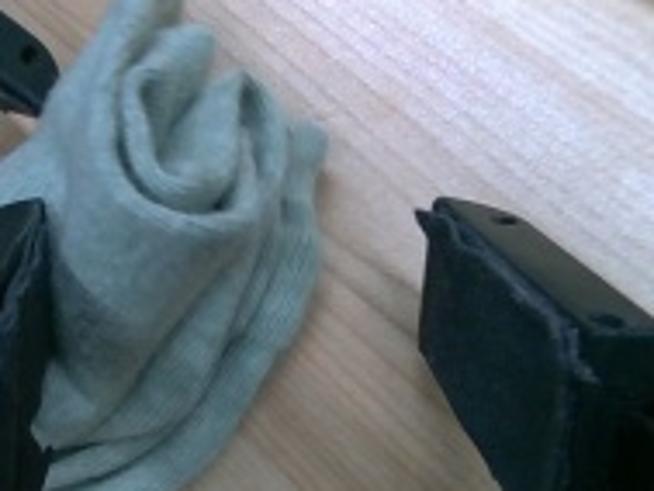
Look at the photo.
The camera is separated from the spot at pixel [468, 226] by 0.09 m.
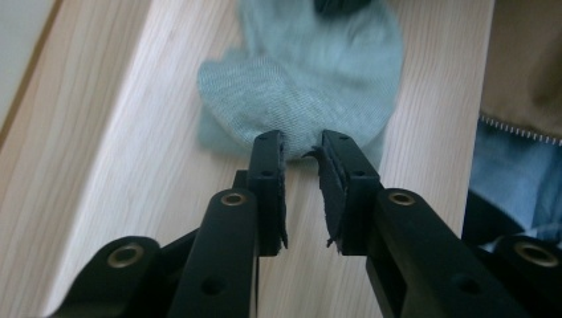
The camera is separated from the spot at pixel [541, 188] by 0.18 m.
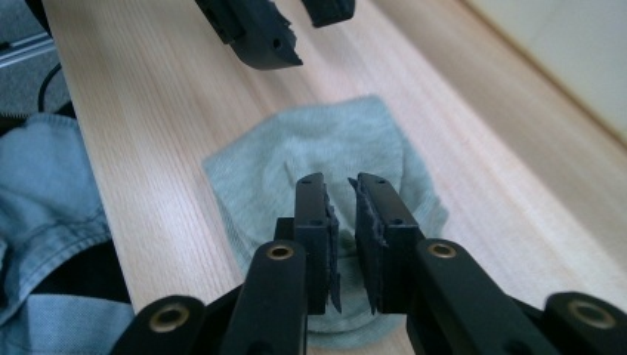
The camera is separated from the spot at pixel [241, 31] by 0.11 m.
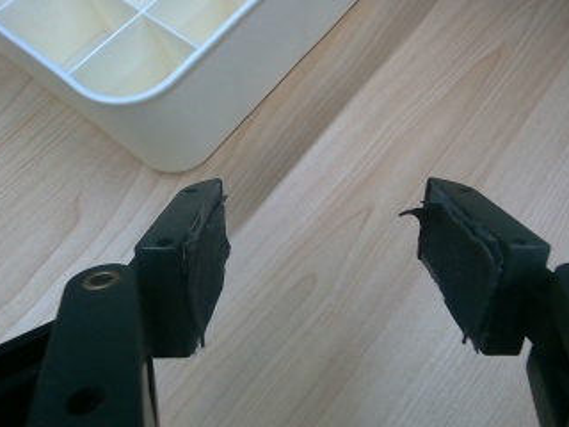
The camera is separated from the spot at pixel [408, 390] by 0.18 m.
